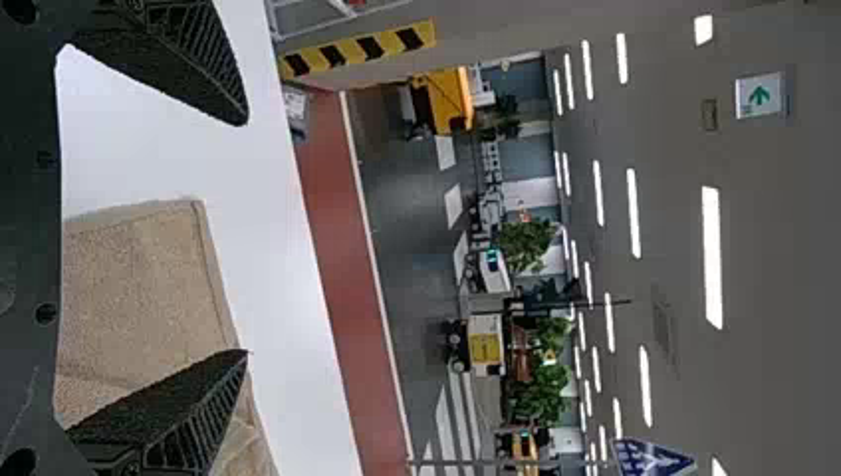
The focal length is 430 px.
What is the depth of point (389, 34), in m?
1.95
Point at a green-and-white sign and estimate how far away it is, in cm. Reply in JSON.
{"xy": [760, 90], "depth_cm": 249.0}
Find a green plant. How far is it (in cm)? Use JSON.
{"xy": [524, 235], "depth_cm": 949.4}
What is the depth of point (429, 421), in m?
4.34
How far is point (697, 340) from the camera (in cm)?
435.4
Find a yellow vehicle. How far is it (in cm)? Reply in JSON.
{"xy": [443, 100], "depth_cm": 445.2}
